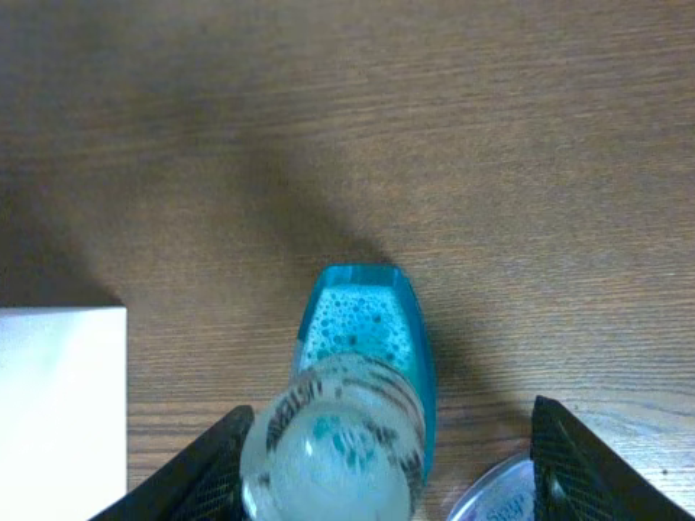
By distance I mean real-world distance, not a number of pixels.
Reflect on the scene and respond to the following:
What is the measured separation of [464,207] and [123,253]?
192 mm

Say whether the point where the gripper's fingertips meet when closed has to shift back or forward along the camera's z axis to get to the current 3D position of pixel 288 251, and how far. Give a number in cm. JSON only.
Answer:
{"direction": "forward", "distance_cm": 16.6}

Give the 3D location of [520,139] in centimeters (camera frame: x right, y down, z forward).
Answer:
(9.4, -6.6, 24.8)

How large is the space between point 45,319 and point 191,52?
16.5 cm

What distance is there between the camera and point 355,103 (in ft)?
0.857

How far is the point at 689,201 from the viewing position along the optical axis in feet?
0.770

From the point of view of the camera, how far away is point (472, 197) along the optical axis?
9.83 inches

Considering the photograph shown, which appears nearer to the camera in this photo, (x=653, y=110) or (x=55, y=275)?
(x=653, y=110)

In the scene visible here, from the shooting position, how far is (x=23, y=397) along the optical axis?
0.197 metres

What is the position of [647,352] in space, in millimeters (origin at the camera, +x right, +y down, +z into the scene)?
(156, 48, 233)

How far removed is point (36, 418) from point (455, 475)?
0.640 feet

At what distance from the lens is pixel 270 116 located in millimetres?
267

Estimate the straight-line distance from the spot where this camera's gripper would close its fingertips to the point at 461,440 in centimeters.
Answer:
16.8

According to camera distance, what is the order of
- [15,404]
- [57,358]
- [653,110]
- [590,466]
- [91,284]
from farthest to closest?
[91,284], [653,110], [57,358], [15,404], [590,466]

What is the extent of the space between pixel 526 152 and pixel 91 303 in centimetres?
25.5

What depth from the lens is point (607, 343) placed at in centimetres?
23.6

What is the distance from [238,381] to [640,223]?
231mm

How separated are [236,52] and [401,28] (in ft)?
0.312

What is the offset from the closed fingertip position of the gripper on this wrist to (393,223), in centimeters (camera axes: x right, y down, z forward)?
(1.9, -5.5, 16.0)

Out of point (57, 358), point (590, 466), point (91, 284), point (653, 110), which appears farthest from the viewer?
point (91, 284)

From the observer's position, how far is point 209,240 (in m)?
0.267

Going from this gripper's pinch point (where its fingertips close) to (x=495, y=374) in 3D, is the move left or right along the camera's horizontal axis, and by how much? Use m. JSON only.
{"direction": "right", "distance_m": 0.072}

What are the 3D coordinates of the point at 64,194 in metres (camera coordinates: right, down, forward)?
(-0.163, -0.038, 0.280)

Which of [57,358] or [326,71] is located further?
[326,71]

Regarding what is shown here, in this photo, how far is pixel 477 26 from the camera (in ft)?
0.837

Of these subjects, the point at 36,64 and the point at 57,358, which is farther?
the point at 36,64

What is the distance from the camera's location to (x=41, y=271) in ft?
0.914
